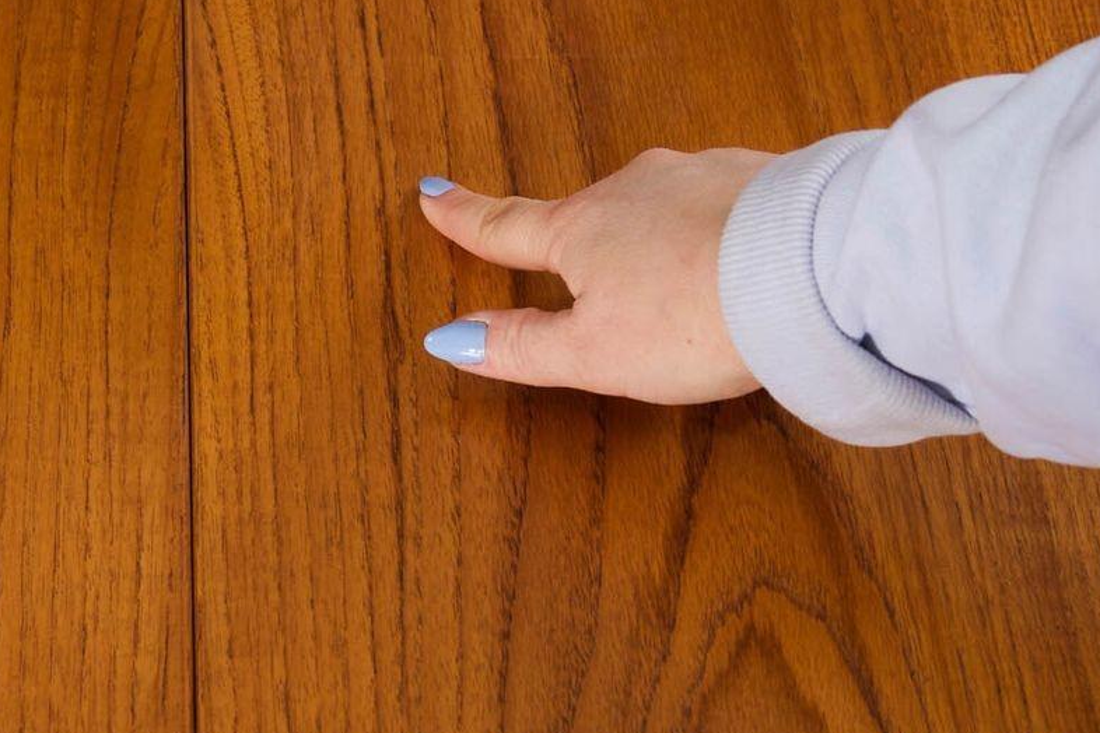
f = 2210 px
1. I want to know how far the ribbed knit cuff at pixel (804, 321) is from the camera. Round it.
Approximately 68 centimetres.
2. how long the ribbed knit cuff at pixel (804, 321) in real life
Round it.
9 centimetres, roughly.
